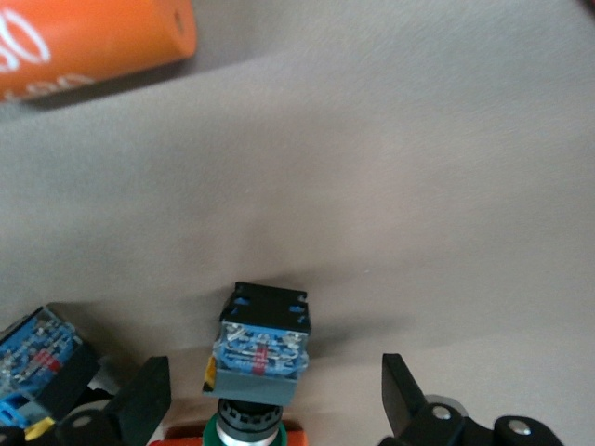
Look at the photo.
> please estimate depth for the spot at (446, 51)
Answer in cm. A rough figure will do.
12 cm.
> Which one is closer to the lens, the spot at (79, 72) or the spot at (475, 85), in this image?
The spot at (79, 72).
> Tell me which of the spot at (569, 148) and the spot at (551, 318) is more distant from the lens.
The spot at (551, 318).
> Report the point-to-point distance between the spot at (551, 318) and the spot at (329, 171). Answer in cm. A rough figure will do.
13 cm.
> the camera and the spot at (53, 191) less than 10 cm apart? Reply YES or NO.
NO.
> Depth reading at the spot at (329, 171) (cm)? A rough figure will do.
14 cm.
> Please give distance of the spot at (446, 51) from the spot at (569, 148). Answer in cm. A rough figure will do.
6 cm.
